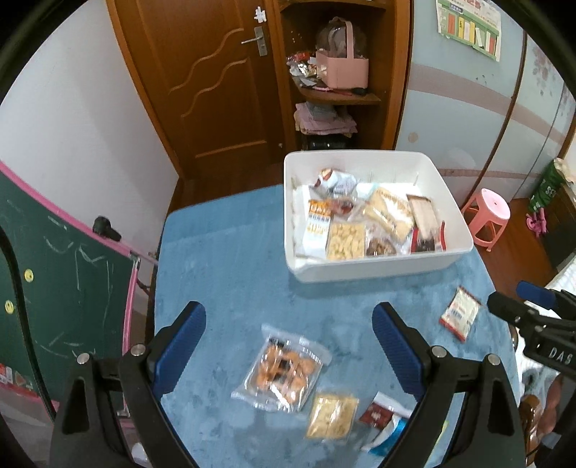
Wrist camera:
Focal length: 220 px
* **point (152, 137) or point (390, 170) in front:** point (390, 170)
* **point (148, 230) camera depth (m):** 1.081
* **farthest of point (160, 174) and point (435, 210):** point (160, 174)
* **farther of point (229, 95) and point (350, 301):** point (229, 95)
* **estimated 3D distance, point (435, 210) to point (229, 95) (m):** 1.237
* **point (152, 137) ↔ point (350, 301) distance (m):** 1.441
